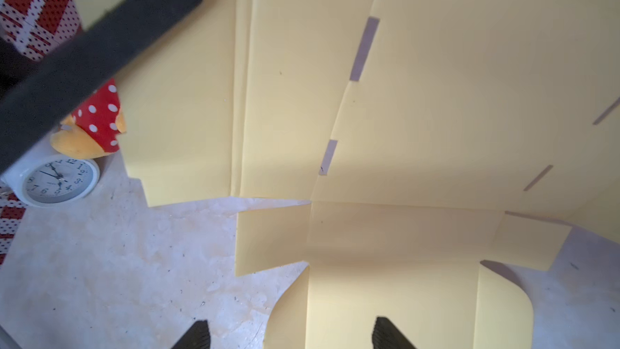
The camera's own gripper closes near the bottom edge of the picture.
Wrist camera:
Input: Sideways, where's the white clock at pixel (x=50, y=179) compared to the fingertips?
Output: left: 282 millimetres
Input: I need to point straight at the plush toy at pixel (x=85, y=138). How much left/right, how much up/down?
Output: left: 223 millimetres, up: 28 millimetres
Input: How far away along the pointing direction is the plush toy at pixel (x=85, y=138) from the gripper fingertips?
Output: 204 millimetres
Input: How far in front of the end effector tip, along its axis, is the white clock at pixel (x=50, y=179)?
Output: 204 millimetres
